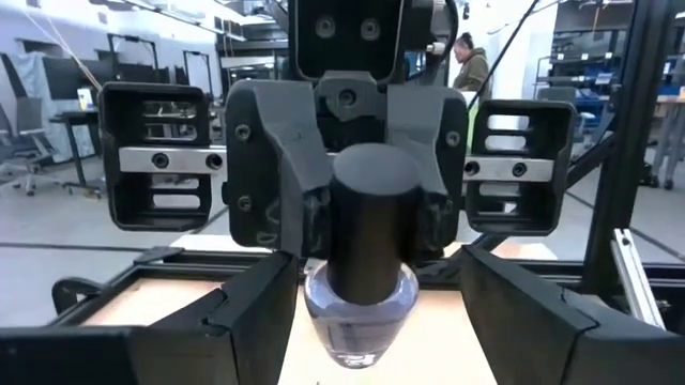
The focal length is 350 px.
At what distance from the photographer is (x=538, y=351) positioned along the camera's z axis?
0.225ft

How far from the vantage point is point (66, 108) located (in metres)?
3.734

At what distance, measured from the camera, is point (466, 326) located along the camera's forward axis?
44.0 cm

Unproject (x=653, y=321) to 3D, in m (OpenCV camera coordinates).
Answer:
(0.371, 0.151, 0.413)

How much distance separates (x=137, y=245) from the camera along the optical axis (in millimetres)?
2729

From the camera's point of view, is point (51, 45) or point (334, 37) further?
point (51, 45)

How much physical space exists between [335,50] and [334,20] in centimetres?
1.2

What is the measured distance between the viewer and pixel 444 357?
39.0cm

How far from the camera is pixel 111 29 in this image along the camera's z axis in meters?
4.255

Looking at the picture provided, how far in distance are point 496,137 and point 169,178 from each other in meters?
0.138

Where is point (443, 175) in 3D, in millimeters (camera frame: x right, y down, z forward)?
(35, -7, 124)

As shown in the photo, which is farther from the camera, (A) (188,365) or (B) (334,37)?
(B) (334,37)

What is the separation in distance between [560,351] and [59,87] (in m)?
4.846

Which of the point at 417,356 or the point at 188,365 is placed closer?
the point at 188,365

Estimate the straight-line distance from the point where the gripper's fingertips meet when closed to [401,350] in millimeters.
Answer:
339

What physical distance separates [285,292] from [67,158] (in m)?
5.268

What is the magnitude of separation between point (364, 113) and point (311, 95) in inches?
1.26

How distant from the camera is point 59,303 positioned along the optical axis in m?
0.501

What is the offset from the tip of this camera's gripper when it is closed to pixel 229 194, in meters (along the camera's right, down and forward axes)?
(-0.050, -0.020, 0.010)

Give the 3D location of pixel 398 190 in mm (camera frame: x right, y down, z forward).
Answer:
(10, -1, 64)

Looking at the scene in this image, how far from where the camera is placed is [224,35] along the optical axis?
4500 millimetres

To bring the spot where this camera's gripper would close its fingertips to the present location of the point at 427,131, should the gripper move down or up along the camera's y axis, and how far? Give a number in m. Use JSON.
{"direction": "up", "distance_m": 0.039}

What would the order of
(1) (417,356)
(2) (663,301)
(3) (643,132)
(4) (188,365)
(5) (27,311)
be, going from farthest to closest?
1. (5) (27,311)
2. (2) (663,301)
3. (3) (643,132)
4. (1) (417,356)
5. (4) (188,365)

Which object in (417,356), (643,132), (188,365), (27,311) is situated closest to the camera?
(188,365)

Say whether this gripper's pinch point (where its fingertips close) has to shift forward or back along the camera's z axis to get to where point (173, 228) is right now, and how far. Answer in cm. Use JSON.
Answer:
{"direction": "forward", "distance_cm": 2.7}

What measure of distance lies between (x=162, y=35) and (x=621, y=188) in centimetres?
527.0

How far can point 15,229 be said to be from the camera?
306.8cm
